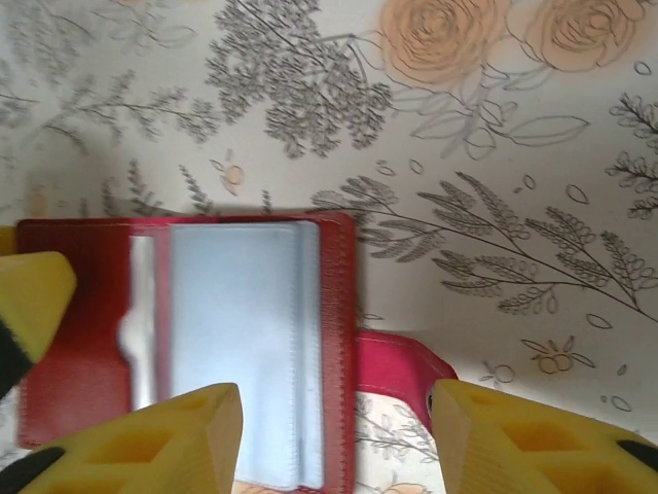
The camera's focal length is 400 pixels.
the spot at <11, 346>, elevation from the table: 0.055 m
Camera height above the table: 0.134 m
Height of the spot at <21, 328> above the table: 0.053 m
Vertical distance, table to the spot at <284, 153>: 0.000 m
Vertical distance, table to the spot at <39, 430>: 0.016 m
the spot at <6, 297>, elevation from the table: 0.057 m
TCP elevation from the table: 0.048 m
